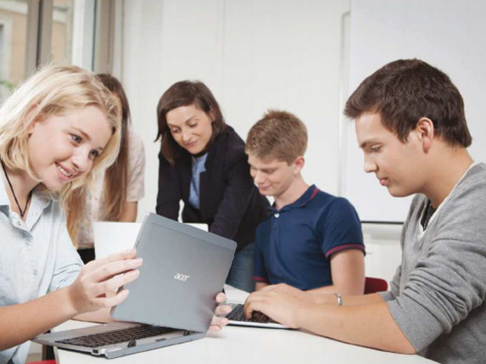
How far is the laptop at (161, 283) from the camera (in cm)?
93.9
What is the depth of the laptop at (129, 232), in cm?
143.6
